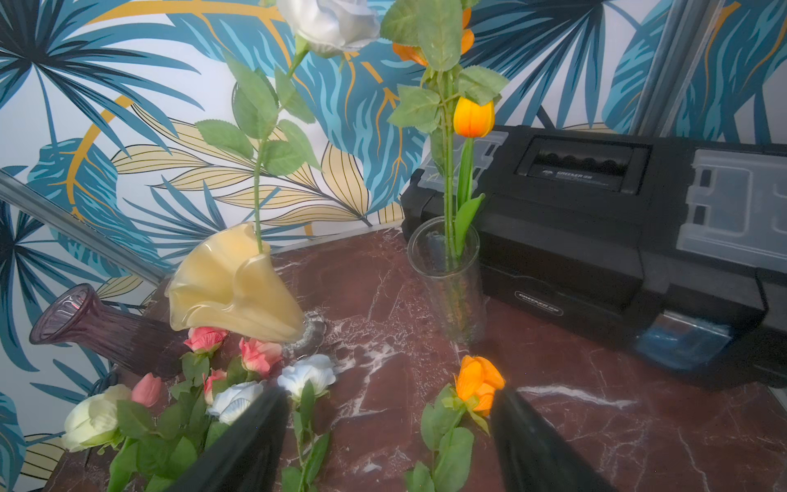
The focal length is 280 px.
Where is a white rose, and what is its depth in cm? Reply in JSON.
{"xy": [337, 24], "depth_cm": 18.7}
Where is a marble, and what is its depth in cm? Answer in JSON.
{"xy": [662, 434], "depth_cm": 30.8}
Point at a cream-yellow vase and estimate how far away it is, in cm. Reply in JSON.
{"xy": [206, 289], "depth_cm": 39.4}
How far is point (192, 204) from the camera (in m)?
0.631
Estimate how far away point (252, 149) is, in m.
0.280
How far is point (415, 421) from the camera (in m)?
0.393
